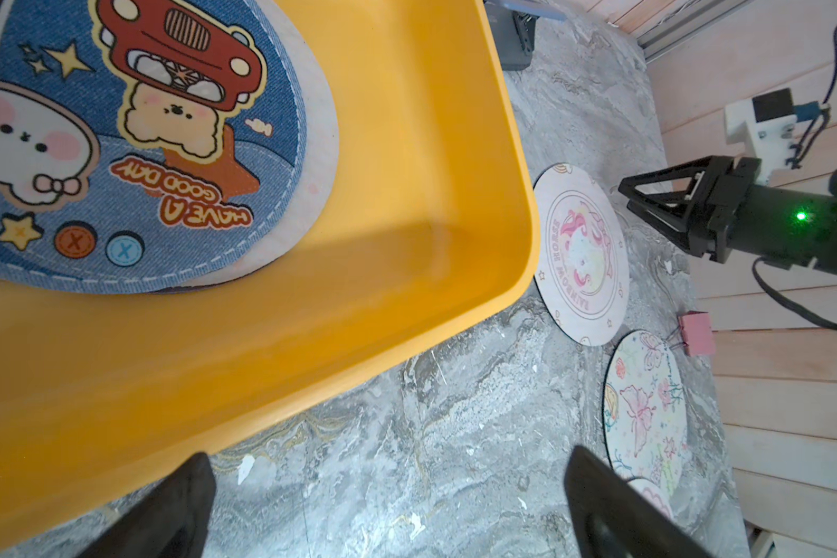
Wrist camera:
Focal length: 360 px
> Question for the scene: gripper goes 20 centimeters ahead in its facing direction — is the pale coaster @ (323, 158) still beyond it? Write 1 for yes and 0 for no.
0
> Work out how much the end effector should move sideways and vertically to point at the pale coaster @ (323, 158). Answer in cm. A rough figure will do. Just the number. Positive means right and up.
-4, 4
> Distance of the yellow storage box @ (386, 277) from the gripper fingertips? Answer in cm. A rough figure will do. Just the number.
15
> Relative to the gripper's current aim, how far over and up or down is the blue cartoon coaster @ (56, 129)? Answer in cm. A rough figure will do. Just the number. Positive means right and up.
-14, 7
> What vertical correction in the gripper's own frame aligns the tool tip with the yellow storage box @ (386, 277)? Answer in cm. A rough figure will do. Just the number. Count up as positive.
-3
